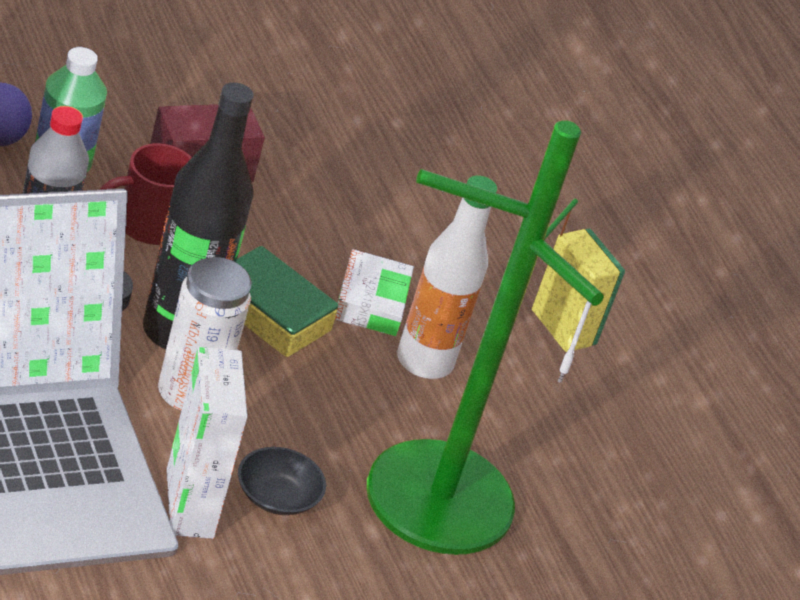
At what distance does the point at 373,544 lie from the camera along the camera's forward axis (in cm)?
259.2

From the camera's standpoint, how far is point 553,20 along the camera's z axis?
3.316 meters

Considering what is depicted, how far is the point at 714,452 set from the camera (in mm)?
2801

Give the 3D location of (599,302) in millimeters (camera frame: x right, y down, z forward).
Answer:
(172, 2, 2376)

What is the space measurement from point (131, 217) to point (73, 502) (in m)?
0.404

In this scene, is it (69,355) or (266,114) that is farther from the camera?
(266,114)

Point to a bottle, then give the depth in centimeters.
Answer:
(447, 291), 270.8 centimeters

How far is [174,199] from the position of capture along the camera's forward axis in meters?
2.629

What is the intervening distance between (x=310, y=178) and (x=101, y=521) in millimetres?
598

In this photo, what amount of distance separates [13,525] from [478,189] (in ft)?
1.710

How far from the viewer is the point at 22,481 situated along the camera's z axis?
2529 mm

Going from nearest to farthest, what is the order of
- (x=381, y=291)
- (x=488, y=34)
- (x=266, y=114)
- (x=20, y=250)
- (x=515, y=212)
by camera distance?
(x=515, y=212) → (x=20, y=250) → (x=381, y=291) → (x=266, y=114) → (x=488, y=34)

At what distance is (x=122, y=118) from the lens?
2982 millimetres

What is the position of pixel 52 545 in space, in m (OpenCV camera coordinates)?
(-0.313, 0.221, 2.480)

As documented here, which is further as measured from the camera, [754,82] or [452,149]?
[754,82]

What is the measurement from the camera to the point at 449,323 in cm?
273.6

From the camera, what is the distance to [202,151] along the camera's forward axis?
8.538 feet

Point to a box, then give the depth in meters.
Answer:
(206, 442), 2.463 meters

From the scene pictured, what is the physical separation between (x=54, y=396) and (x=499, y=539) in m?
0.445
